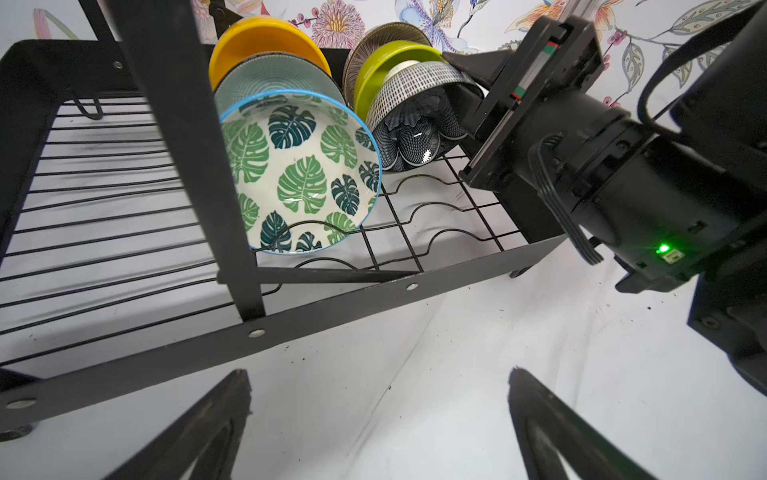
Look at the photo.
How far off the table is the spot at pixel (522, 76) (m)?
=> 0.154 m
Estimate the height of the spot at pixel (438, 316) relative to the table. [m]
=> 0.000 m
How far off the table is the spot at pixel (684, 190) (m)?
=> 0.156 m
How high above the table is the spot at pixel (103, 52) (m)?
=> 0.061 m
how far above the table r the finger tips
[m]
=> 0.113 m
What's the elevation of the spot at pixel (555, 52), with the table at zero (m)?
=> 0.169 m
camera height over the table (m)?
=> 0.217 m
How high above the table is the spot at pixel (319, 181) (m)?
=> 0.038 m
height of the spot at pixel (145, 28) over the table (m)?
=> 0.192 m
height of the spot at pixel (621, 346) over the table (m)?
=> 0.000 m
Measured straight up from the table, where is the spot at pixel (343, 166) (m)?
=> 0.055 m
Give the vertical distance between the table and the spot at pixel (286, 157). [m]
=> 0.060 m
